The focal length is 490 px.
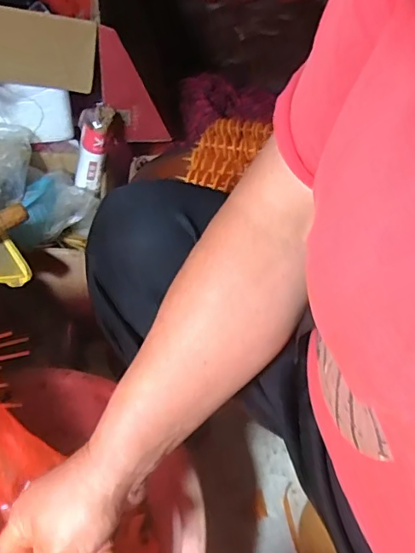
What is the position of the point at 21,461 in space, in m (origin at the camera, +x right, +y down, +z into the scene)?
(-0.136, 0.135, 0.357)

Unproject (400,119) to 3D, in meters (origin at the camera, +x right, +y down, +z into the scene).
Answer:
(0.072, -0.059, 0.183)

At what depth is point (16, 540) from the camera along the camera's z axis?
1.113 feet

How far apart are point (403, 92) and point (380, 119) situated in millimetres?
13

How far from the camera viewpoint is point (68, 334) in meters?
0.802

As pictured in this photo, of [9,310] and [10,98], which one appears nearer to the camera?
[9,310]

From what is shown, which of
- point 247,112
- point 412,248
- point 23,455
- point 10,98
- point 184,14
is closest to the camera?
point 412,248

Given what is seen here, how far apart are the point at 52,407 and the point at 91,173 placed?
0.384 m

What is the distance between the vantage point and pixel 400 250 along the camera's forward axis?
0.171 m

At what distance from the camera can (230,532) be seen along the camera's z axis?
64.4 centimetres

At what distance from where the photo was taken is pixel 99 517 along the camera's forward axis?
31.6cm

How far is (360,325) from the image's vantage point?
19.2 cm

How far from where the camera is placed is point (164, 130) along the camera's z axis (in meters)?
0.858

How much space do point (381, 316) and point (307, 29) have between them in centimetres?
147.1

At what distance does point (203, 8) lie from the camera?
1.378 meters

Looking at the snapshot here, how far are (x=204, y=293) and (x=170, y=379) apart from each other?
62mm

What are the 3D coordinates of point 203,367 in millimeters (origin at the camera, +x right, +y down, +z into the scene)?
(-3, 61, 325)

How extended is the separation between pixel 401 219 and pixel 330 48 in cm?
12.4

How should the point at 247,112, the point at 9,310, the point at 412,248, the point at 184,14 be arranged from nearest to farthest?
the point at 412,248 → the point at 9,310 → the point at 247,112 → the point at 184,14

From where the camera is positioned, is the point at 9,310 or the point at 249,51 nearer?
the point at 9,310

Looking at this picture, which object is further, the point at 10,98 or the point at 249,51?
the point at 249,51

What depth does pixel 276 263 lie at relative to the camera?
0.322m

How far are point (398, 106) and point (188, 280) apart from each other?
18.3cm
